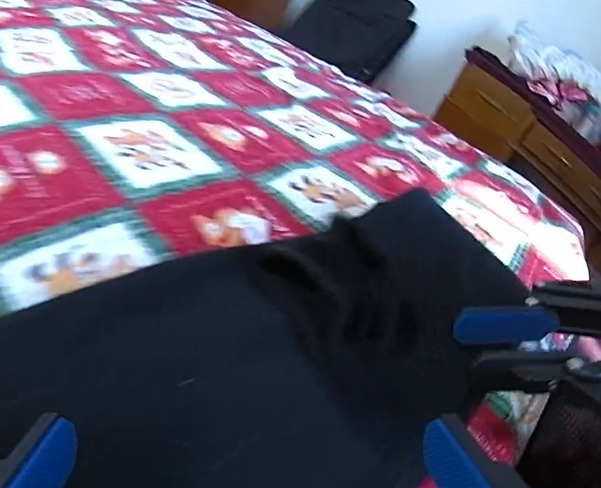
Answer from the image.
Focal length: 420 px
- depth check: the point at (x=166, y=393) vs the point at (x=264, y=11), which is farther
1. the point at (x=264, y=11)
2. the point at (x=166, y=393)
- 1
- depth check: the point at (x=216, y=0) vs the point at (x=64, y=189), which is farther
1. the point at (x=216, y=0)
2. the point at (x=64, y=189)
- 1
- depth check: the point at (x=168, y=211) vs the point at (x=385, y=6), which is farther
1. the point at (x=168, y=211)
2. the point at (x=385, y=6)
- 2
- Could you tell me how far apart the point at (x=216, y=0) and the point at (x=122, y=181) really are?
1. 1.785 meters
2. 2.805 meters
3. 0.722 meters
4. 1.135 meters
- 2
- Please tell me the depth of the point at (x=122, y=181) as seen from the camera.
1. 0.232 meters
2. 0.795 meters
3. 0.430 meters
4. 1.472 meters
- 1
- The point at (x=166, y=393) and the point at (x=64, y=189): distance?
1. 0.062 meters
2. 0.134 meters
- 2
